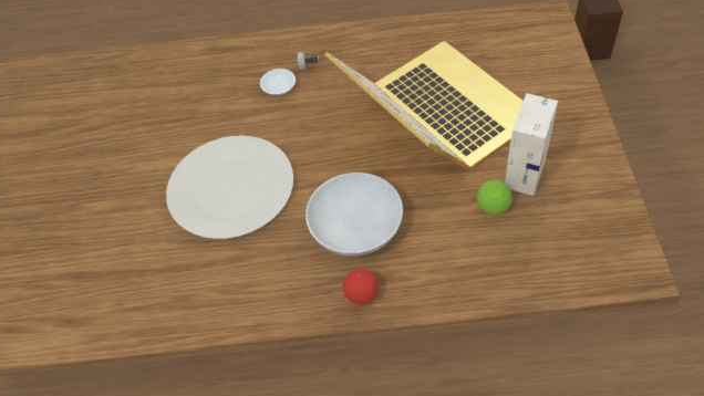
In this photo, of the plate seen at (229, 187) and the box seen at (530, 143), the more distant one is the plate.
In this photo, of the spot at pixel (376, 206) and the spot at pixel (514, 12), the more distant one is the spot at pixel (514, 12).
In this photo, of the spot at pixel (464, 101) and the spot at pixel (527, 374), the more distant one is the spot at pixel (527, 374).
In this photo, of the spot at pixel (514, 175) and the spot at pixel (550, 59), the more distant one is the spot at pixel (550, 59).
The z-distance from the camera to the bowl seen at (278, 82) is 1.6 meters.
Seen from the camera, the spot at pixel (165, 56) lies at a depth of 1.7 meters.
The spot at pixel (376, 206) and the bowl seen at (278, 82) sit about 0.4 meters from each other.
